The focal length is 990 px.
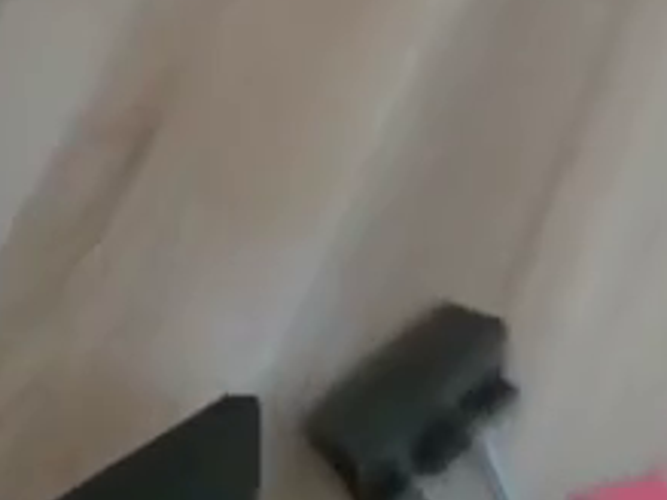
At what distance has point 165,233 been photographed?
0.502 ft

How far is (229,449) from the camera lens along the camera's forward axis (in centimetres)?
9.1

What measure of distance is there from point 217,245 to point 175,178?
12 mm

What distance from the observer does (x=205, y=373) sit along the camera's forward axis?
0.153 metres

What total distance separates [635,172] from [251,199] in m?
0.077

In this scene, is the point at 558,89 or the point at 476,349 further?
the point at 558,89

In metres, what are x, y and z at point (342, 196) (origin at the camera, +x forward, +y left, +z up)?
(0.164, -0.002, 0.009)

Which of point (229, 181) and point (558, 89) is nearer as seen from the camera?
point (229, 181)

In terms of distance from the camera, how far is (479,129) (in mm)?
176

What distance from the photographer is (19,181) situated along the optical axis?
0.146m

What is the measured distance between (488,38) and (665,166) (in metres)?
0.045

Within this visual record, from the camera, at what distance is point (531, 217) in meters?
0.178

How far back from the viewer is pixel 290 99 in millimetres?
163

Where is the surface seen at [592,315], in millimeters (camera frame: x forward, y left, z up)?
(181, -48, -12)

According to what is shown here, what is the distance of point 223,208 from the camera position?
157 mm

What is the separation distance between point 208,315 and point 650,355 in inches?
3.39

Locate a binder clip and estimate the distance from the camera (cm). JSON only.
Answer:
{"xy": [415, 400], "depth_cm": 15.7}
